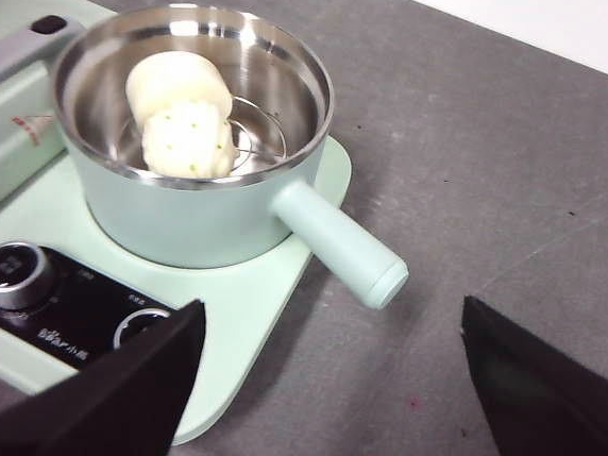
### In which direction and by how much should the end effector translate sideways to align with the cream-white ridged oval bun at x=170, y=76 (millimeters)? Just the number. Use signs: + is right.
-101

### How far should you strafe to line up with the knob at x=19, y=274 (millimeters)? Just the number. Use signs: + is right.
-166

### vertical distance from gripper axis to the cream-white ridged oval bun at x=170, y=76 (gripper frame) (millimeters)? Just the number. Count down as positive.
-36

### Quick check: fingertips to the cream-white ridged oval bun at x=170, y=76, along the approach axis, how far (millimeters)? Just the number.
201

